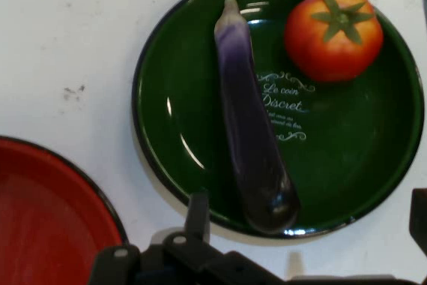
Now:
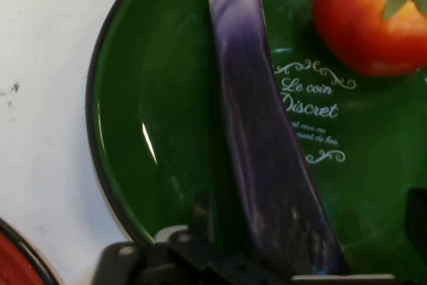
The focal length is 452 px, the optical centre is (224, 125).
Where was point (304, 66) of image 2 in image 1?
[279, 76]
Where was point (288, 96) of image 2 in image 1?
[268, 96]
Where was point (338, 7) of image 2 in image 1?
[297, 35]
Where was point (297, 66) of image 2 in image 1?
[274, 76]
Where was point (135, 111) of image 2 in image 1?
[164, 103]
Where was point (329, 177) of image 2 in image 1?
[295, 150]
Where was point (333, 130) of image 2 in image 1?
[298, 119]
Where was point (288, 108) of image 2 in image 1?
[267, 104]
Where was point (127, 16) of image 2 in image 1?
[160, 41]
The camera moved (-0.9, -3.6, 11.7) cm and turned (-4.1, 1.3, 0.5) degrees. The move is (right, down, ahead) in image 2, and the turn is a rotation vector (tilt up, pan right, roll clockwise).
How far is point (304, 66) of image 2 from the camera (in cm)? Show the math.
Same point in image 1: (279, 76)
Lens distortion: small
Without the rotation = (279, 76) rotated by (4.1, -1.3, -0.5) degrees = (269, 43)
Shift in x = 269 − 304 = -35 px
Pixels from centre = 269 − 224 = 45 px
Depth = (focal length × move right − pixels from centre × move ahead) ÷ shift = (452 × (-0.9) − 45 × 11.7) ÷ (-35) = (-406.8 − 526.5) ÷ (-35) = -933.3 ÷ (-35) = 26.7 cm
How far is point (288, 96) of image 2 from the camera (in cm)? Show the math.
Same point in image 1: (268, 96)
Lens distortion: small
Without the rotation = (268, 96) rotated by (4.1, -1.3, -0.5) degrees = (258, 63)
Shift in y = 63 − 96 = -33 px
Pixels from centre = 63 − 125 = -62 px
Depth = (focal length × move down − pixels from centre × move ahead) ÷ shift = (452 × (-3.6) − (-62) × 11.7) ÷ (-33) = (-1627.2 − (-725.4)) ÷ (-33) = -901.8 ÷ (-33) = 27.3 cm
